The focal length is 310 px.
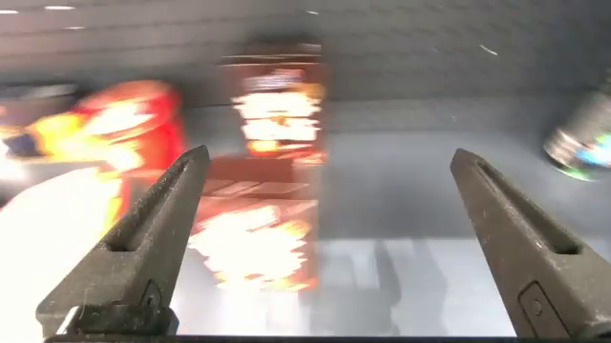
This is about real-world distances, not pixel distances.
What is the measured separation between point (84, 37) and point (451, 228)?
44.2 centimetres

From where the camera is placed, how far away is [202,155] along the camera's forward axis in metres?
0.114

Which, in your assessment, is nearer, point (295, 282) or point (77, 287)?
point (77, 287)

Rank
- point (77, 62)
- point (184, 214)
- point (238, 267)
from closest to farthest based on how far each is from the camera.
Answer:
point (184, 214)
point (238, 267)
point (77, 62)

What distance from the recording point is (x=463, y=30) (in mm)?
330

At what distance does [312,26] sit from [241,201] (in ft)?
0.724

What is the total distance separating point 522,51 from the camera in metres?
0.349

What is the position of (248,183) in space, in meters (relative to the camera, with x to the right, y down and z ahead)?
(-0.036, 0.007, 0.196)

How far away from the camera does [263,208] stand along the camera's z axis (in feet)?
0.640

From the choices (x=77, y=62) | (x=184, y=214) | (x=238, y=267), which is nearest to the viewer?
(x=184, y=214)

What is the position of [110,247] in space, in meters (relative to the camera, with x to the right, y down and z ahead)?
(-0.047, 0.018, 0.075)

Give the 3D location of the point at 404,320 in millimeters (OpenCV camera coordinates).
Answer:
(89, 136, 287)

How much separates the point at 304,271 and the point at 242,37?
24.5 cm

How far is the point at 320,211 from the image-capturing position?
0.364 metres

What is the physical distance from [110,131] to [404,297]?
0.327 metres

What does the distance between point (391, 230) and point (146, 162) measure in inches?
10.63

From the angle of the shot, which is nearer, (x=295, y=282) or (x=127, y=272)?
(x=127, y=272)

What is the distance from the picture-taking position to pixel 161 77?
1.210 feet

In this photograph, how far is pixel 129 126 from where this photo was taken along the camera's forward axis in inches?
12.24

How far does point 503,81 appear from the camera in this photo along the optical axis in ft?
1.239

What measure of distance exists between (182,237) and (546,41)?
0.415 metres

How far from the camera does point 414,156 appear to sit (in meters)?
0.410

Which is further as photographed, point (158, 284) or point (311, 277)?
point (311, 277)
